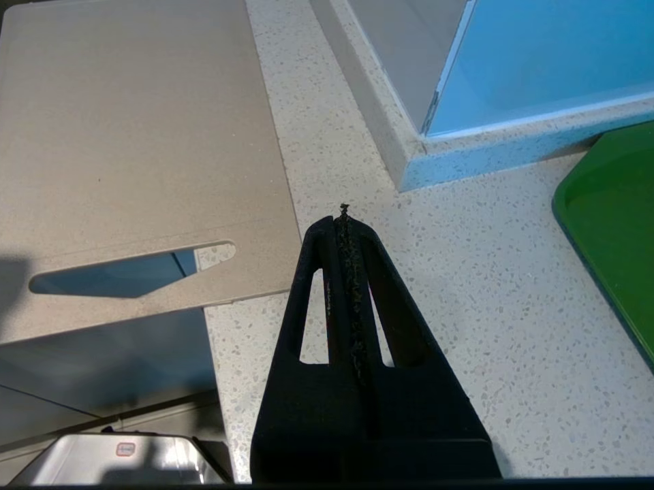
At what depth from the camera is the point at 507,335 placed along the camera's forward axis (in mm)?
315

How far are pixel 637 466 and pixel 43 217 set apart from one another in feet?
1.47

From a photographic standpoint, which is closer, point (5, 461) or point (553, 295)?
point (553, 295)

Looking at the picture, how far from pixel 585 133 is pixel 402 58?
6.53 inches

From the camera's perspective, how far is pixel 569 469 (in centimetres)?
27.6

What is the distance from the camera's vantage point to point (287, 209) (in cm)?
34.9

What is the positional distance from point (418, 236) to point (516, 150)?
0.354ft

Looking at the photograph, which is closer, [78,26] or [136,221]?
[136,221]

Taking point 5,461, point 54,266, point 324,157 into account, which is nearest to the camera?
point 54,266

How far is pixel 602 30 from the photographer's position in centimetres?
28.7

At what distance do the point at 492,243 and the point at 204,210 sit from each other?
0.746 ft

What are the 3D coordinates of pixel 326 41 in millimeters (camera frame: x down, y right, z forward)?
(-207, -2, 447)

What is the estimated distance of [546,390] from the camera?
0.30 m

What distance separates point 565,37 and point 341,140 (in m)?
0.18

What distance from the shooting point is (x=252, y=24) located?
1.487 feet

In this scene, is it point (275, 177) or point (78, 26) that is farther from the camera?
point (78, 26)

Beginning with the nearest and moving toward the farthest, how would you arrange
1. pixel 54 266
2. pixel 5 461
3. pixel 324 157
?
1. pixel 54 266
2. pixel 324 157
3. pixel 5 461

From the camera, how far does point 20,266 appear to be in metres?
0.31

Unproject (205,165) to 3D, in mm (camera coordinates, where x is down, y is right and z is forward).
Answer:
(-67, -103, 363)

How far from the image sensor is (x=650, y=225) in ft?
1.19

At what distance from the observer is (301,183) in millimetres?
365

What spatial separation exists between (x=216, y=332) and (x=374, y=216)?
15.1 cm

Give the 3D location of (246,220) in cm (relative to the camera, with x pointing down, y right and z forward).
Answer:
(-1.9, -6.4, 34.1)
